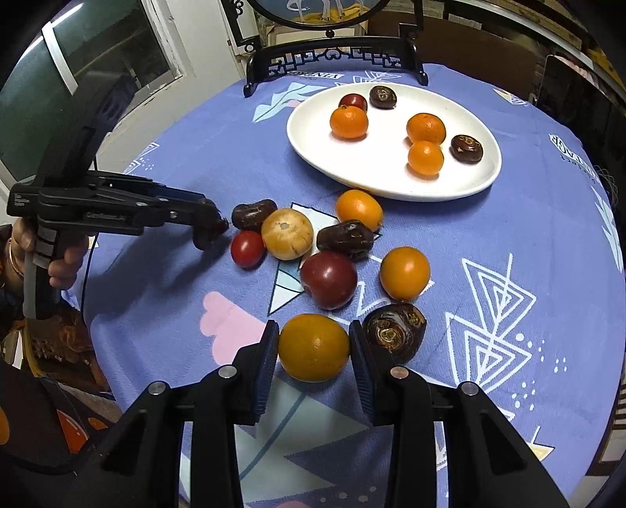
Prompt: The dark red fruit at (327, 276): how wide? In inches, please.
Response: 1.4 in

Prompt: Guess how far the large orange at (313, 344) is from the lens. In inches, please.
Response: 4.1 in

Prompt: Tell me how far it is between the small orange at (348, 120) and the dark red fruit at (327, 276). In inches, please.
Response: 7.3 in

